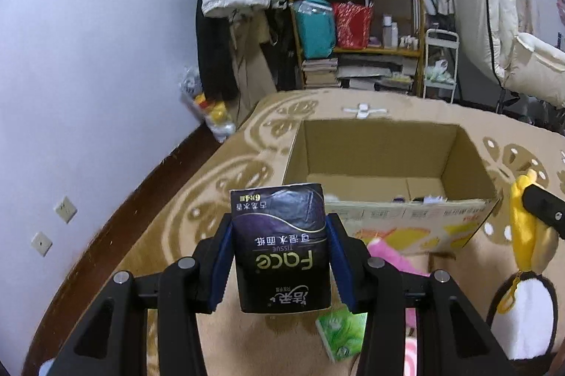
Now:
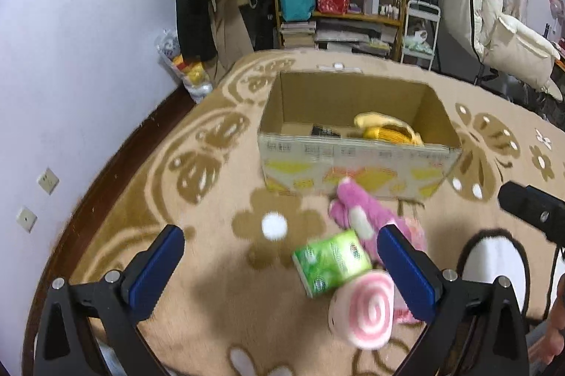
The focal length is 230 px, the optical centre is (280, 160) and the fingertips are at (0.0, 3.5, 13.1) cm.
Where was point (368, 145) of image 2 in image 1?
[400, 205]
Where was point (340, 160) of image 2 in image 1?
[370, 222]
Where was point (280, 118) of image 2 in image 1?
[305, 169]
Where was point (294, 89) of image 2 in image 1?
[319, 139]
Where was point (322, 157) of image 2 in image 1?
[351, 220]
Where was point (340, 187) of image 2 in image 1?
[368, 248]
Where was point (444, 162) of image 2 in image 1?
[480, 214]
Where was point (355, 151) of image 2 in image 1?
[386, 213]
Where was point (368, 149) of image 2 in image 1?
[400, 210]
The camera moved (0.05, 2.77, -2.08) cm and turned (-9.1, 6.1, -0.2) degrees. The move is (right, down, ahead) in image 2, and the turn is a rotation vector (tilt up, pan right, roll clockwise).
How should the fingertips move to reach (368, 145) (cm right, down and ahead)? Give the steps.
In image 1: (400, 205)
Lens distortion: too large to triangulate
Depth ≈ 22.2 cm
Right of the camera ≈ 8.9 cm
Down from the camera ≈ -1.6 cm
Offset = (right, down, depth) − fingertips = (8.9, -1.6, 22.2) − (0.0, 3.5, 13.1) = (8.9, -5.1, 9.1) cm
Between the fingers? no
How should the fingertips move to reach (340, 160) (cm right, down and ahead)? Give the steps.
In image 1: (370, 222)
Lens distortion: too large to triangulate
Depth ≈ 24.8 cm
Right of the camera = (x − centre x) × depth / focal length = (340 − 280) × 24.8 / 230 = 6.5 cm
Down from the camera = (y − centre y) × depth / focal length = (160 − 160) × 24.8 / 230 = 0.0 cm
Offset = (right, down, depth) − fingertips = (6.5, 0.0, 24.8) − (0.0, 3.5, 13.1) = (6.5, -3.5, 11.7) cm
Between the fingers? no
